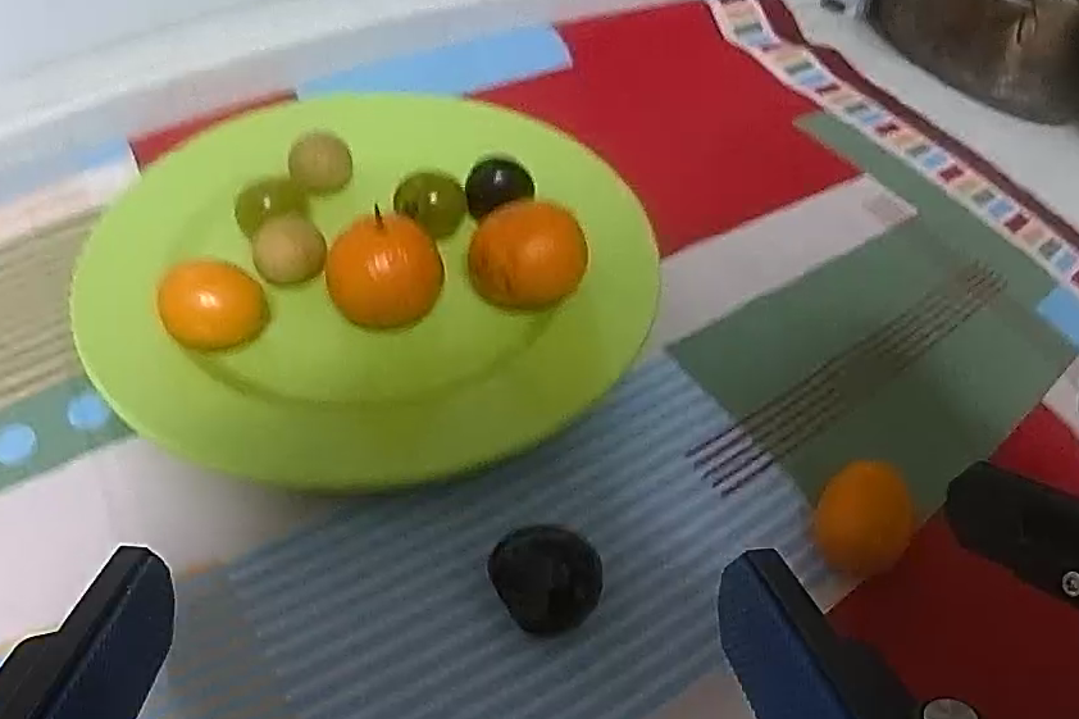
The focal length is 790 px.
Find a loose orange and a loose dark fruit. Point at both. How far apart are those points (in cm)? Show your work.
Loose orange: at (866, 515), depth ≈ 19.5 cm
Loose dark fruit: at (546, 579), depth ≈ 18.8 cm
Gap in the image plane ≈ 9.4 cm
Depth gap = 19.5 - 18.8 = 0.7 cm
Straight-line distance = √(gap in the image plane² + depth gap²) = √(9.4² + 0.7²) = 9.4 cm
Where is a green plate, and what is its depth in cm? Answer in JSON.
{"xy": [226, 426], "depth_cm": 22.9}
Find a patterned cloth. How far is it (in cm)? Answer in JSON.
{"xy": [713, 92], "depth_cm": 40.6}
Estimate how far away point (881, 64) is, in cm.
46.4
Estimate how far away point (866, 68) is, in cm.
45.3
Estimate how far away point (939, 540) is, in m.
0.214
